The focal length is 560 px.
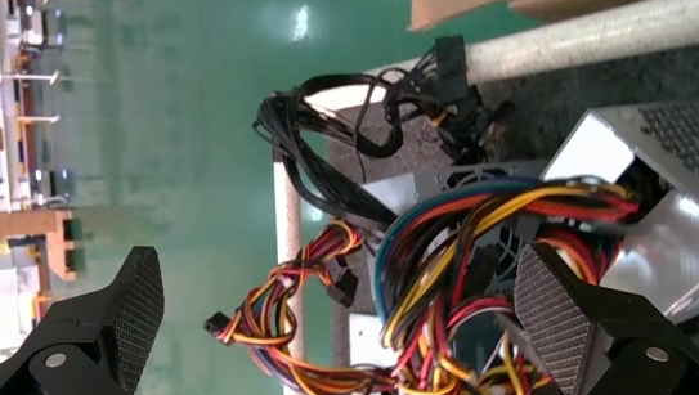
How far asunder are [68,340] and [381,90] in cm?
39.0

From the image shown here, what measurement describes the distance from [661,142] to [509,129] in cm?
23.8

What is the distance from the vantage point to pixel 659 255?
0.754 ft

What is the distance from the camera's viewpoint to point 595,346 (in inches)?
4.78

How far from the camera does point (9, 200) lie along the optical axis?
592.8 centimetres

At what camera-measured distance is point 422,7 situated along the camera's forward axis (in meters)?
0.51

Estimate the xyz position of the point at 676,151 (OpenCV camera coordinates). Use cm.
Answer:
(13.2, -1.8, 24.0)

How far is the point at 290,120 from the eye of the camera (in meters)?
0.38

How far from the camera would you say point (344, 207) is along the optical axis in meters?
0.35

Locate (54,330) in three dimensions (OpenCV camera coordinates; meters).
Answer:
(-0.062, 0.028, 0.111)

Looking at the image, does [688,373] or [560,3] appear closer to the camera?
[688,373]

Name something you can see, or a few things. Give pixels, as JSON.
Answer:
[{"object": "wires", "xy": [449, 341]}]

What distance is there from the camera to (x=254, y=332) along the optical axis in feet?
1.07

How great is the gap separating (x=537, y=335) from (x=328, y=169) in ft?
0.77

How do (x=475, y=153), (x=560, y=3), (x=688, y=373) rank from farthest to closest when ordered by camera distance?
(x=475, y=153) > (x=560, y=3) > (x=688, y=373)

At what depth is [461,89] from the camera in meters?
0.40

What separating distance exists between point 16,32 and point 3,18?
18.5cm
